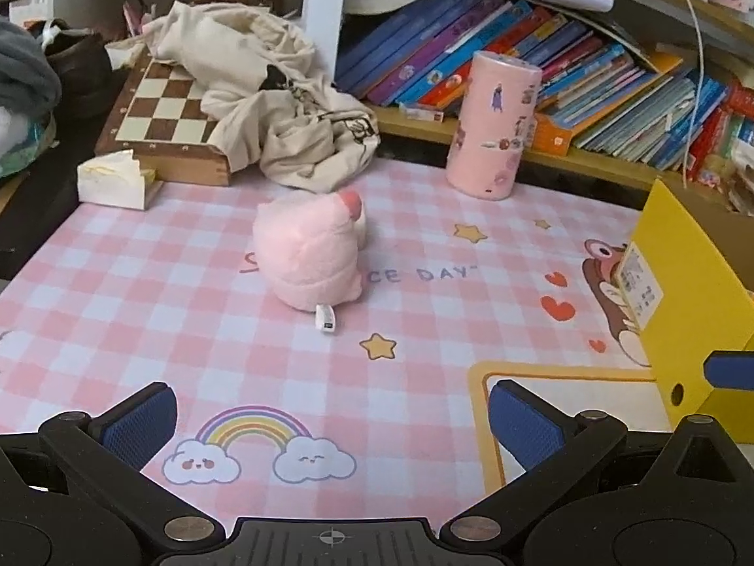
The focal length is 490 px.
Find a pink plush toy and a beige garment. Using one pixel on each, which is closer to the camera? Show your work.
Pink plush toy: pixel (310, 255), depth ≈ 32.2 cm
Beige garment: pixel (281, 98), depth ≈ 48.8 cm
Compare the depths: 32.2 < 48.8
Answer: pink plush toy
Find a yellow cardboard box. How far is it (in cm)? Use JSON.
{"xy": [706, 334], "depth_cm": 28.0}
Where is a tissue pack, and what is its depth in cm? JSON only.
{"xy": [114, 180], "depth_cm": 43.3}
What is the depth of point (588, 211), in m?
0.582
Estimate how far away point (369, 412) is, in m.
0.293
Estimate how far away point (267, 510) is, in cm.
23.2
